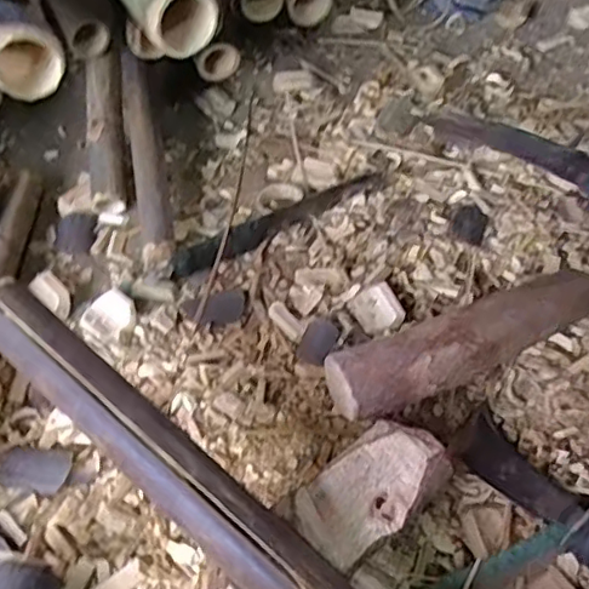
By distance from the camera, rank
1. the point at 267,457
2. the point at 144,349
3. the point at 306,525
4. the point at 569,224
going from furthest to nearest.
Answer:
the point at 569,224 > the point at 144,349 > the point at 267,457 > the point at 306,525

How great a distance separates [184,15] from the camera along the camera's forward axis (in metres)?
0.675

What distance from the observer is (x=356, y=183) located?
0.790 metres

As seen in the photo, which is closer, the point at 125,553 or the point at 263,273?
the point at 125,553

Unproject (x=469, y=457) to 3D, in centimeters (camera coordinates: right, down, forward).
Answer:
(15.1, 14.2, 59.4)

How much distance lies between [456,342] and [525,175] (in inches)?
11.13

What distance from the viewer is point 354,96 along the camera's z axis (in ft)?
2.903

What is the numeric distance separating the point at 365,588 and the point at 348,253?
348 mm

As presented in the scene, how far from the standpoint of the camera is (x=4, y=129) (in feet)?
2.845

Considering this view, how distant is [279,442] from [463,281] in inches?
9.91

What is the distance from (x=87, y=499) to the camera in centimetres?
57.4

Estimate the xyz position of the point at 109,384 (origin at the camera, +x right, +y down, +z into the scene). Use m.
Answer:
(-0.140, 0.069, 0.505)

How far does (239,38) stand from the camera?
0.948 meters

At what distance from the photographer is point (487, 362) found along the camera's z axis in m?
0.609

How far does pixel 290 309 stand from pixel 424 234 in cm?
17.2

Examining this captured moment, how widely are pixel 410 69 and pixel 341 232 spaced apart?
29.0 centimetres

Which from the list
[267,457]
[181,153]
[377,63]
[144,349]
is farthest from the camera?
[377,63]

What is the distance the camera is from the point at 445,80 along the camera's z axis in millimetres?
895

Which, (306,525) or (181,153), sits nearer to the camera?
(306,525)

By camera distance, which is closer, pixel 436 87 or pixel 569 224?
pixel 569 224

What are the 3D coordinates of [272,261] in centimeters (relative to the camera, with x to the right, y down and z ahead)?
(-2.5, -3.4, 73.2)

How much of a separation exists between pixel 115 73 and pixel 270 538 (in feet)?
1.943

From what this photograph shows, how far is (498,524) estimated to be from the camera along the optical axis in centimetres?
55.5
